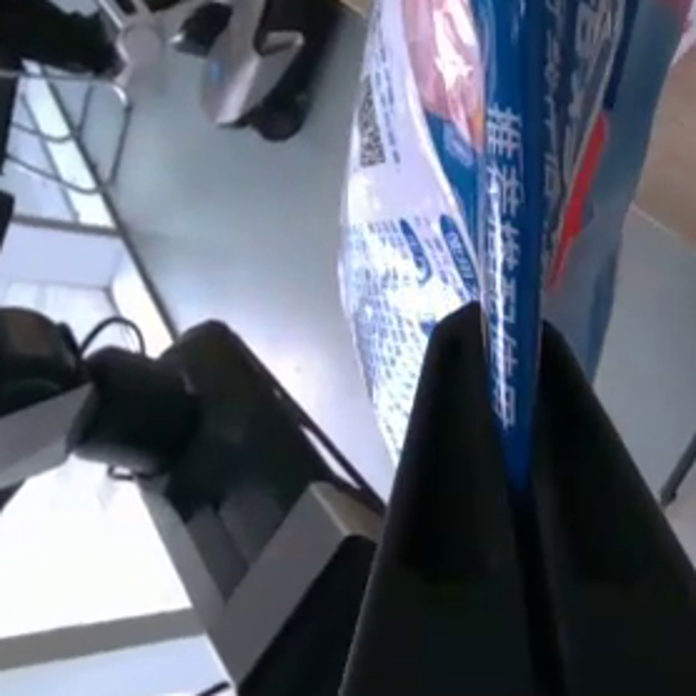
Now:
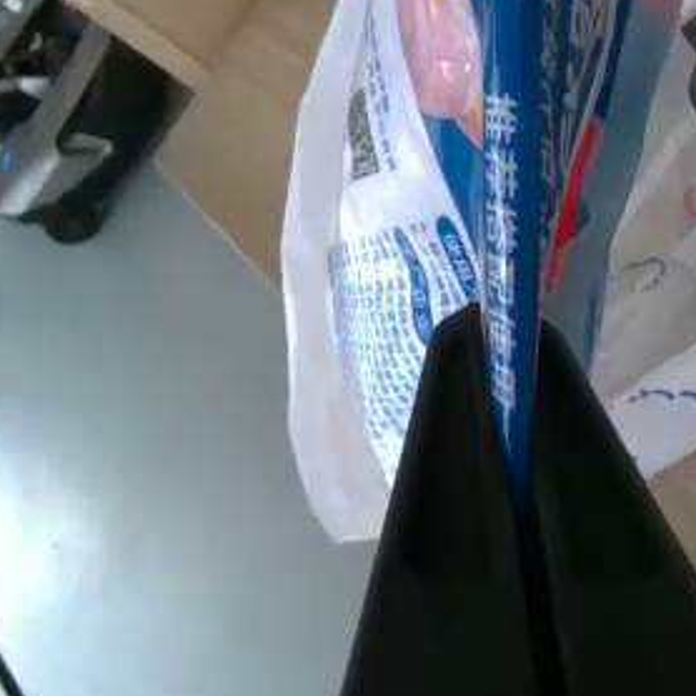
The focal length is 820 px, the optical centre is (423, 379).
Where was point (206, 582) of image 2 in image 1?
hidden
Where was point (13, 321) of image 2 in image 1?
[233, 191]
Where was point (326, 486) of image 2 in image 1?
hidden
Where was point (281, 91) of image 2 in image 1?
out of view
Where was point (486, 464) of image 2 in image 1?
on the gripper
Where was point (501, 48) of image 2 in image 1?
on the gripper
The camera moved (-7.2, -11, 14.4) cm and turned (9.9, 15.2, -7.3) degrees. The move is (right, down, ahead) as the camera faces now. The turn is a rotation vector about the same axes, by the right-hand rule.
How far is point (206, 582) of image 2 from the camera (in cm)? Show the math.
In image 1: hidden, so can't triangulate
Depth by eye ≈ 157.0 cm
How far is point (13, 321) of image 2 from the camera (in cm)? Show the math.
In image 1: (233, 191)
Lens distortion: small
Corrected for the turn = (233, 191) rotated by (-9.9, -15.2, 7.3) degrees = (11, 286)
Shift in y = 286 - 321 = -35 px
Pixels from centre = 286 - 379 = -93 px
Depth = (focal length · move down - pixels from centre · move ahead) / shift = (820 · (-11) - (-93) · 14.4) / (-35) = (-9020 - (-1339.2)) / (-35) = -7680.8 / (-35) = 219.5 cm
